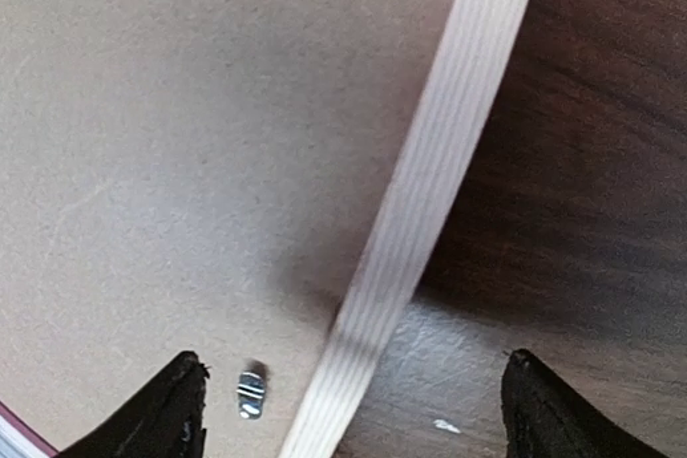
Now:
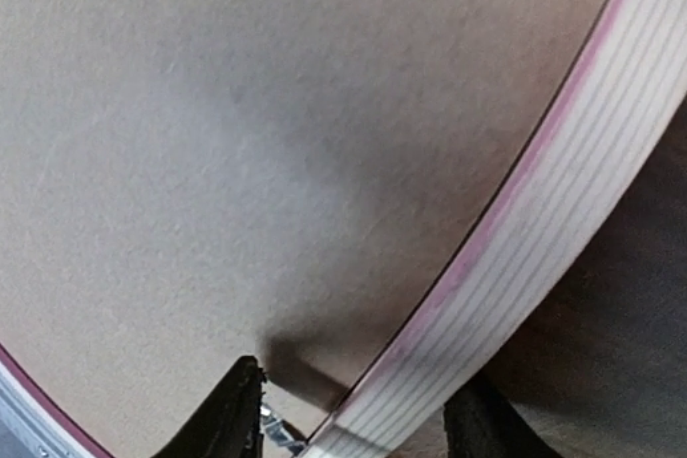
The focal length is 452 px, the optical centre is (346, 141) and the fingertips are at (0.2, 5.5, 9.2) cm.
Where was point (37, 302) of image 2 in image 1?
[50, 356]
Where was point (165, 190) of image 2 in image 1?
[157, 236]
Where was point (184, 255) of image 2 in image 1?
[175, 285]
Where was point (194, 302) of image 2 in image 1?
[187, 322]
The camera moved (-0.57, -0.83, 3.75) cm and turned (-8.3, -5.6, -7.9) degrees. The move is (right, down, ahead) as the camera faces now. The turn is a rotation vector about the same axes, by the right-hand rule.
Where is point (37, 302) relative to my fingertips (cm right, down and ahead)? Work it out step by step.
Match in image 1: (50, 356)
Lens distortion: too large to triangulate
Depth ≈ 13.4 cm
Right of the camera ≈ -11.6 cm
Down from the camera ≈ 6.0 cm
Offset = (right, down, depth) - fingertips = (-11.6, 6.0, 13.4) - (0.2, 5.5, 9.2) = (-11.8, 0.5, 4.2) cm
Would the fingertips close on that exact spot? no
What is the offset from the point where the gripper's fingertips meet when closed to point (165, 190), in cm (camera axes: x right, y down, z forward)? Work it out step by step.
Match in image 1: (157, 236)
Lens distortion: too large to triangulate
Depth ≈ 9.5 cm
Right of the camera ≈ -4.0 cm
Down from the camera ≈ 1.1 cm
Offset = (right, down, depth) - fingertips = (-4.0, 1.1, 9.5) - (0.2, 5.5, 9.2) = (-4.2, -4.4, 0.3) cm
Would the fingertips close on that exact spot? no
